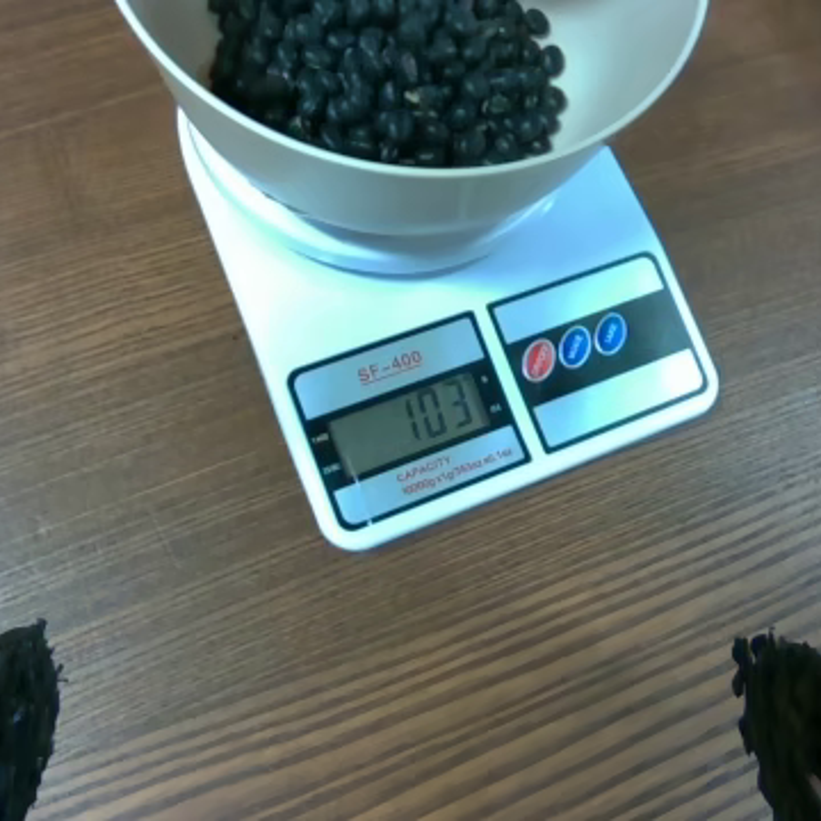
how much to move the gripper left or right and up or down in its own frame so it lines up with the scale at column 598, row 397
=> It's 6.3 centimetres to the right and 3.7 centimetres down in the gripper's frame.
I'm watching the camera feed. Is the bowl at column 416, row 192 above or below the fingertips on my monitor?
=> The bowl at column 416, row 192 appears above the fingertips in the shot.
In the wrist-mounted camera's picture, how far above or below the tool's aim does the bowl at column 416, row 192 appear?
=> That's 4.0 centimetres up, gripper frame.
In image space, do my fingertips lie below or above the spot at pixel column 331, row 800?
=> The fingertips appear above the spot at pixel column 331, row 800 in the picture.
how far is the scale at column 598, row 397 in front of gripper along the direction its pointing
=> Looks like 16.4 centimetres.
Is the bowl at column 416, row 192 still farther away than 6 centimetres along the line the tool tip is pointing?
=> yes
